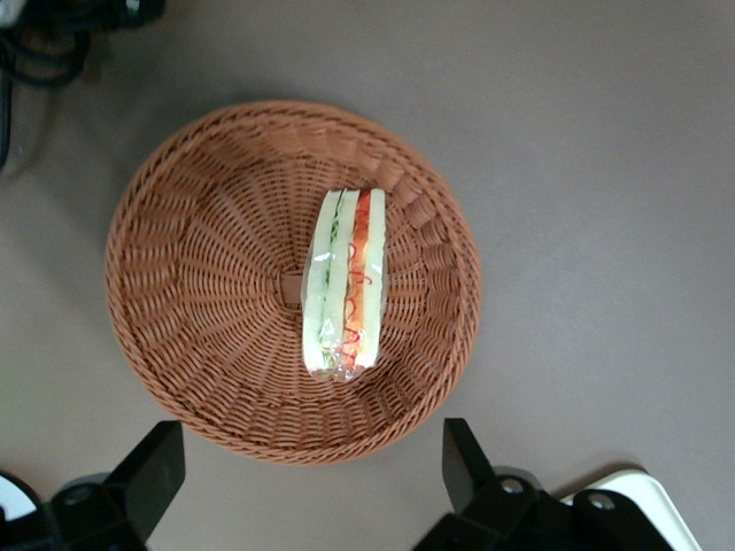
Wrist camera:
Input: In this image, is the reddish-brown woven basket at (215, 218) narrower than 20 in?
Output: Yes
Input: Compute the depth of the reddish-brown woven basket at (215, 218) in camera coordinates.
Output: 0.369 m
